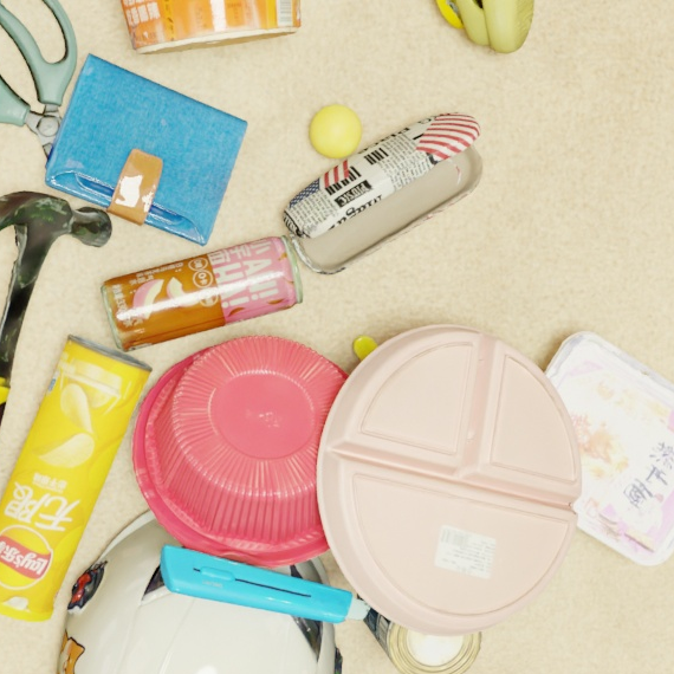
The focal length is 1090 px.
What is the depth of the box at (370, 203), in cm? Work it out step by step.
Endpoints: (291, 242), (479, 129)
Real size ≈ 16.6 cm
Size in pixels = √((479 - 291)² + (242 - 129)²) = 219 px
Depth = focal length × real size / size in pixels = 1090 × 16.6 / 219 = 82.6 cm
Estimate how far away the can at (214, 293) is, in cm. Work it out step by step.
Endpoints: (107, 317), (297, 267)
Real size ≈ 15.0 cm
Size in pixels = √((297 - 107)² + (317 - 267)²) = 196 px
Depth = focal length × real size / size in pixels = 1090 × 15.0 / 196 = 83.4 cm
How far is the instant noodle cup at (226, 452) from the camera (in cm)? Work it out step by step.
Endpoints: (253, 335), (254, 565)
Real size ≈ 16.9 cm
Size in pixels = √((254 - 253)² + (565 - 335)²) = 230 px
Depth = focal length × real size / size in pixels = 1090 × 16.9 / 230 = 80.1 cm
